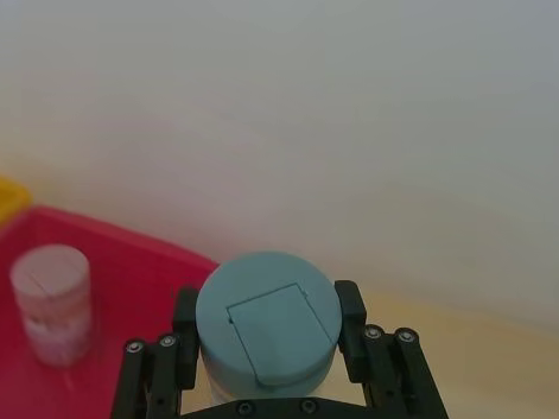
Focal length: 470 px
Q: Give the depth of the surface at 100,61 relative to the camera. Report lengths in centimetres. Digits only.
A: 36.5
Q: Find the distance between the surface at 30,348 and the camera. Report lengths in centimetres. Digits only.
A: 34.5
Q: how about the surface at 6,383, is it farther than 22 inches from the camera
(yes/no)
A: no
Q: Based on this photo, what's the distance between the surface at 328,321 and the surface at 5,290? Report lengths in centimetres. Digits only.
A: 31.7
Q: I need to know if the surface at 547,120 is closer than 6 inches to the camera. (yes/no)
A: no
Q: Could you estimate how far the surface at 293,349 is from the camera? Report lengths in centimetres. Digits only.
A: 14.9
